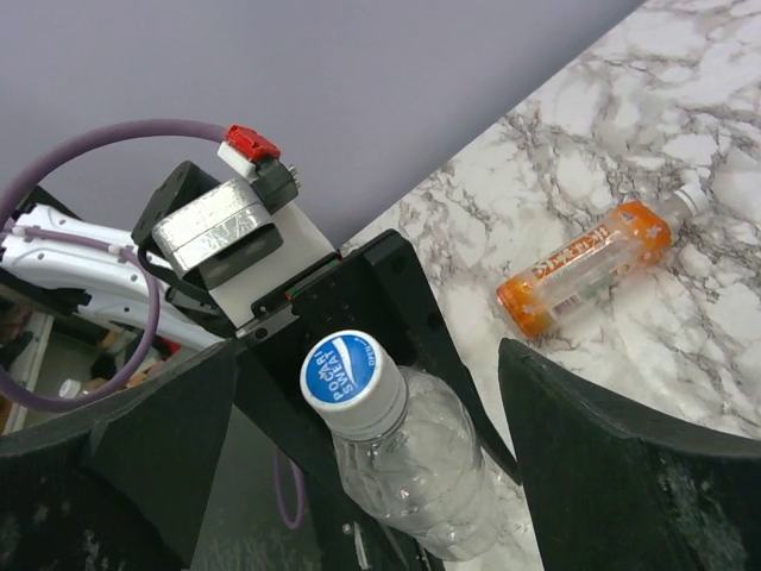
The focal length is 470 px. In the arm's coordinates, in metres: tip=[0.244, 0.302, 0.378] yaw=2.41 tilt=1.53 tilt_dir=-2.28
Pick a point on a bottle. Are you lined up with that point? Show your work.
Bottle: pixel (413, 470)
Where the gripper would land if it went straight down: (371, 353)
Error right in the picture ≈ -0.013 m (measured in the arm's xy plane; from this camera angle, the point appears right of the landing spot)
Error up in the picture ≈ -0.025 m
Picture right, in the arm's axes = (cos(yaw), sin(yaw)) = (cos(2.41), sin(2.41)) = (-0.744, 0.668)
Picture up, in the arm's axes = (-sin(yaw), cos(yaw)) = (-0.668, -0.744)
Move = error right × picture right + error up × picture up = -0.013 × (-0.744, 0.668) + (-0.025) × (-0.668, -0.744) = (0.026, 0.010) m
Goal = tip + move = (0.244, 0.302) + (0.026, 0.010) = (0.270, 0.312) m
Distance to move = √(0.026² + 0.010²) = 0.028 m
Lined up (within 0.02 m)? 0.028 ≥ 0.02, so no
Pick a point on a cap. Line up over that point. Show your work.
Cap: pixel (352, 383)
Where the gripper would land if it went straight down: (371, 353)
Error right in the picture ≈ -0.006 m
Error up in the picture ≈ -0.010 m
Picture right, in the arm's axes = (cos(yaw), sin(yaw)) = (cos(2.41), sin(2.41)) = (-0.744, 0.668)
Picture up, in the arm's axes = (-sin(yaw), cos(yaw)) = (-0.668, -0.744)
Move = error right × picture right + error up × picture up = -0.006 × (-0.744, 0.668) + (-0.010) × (-0.668, -0.744) = (0.011, 0.003) m
Goal = tip + move = (0.244, 0.302) + (0.011, 0.003) = (0.255, 0.305) m
Distance to move = √(0.011² + 0.003²) = 0.011 m
Lined up already (within 0.02 m)? 0.011 < 0.02, so yes
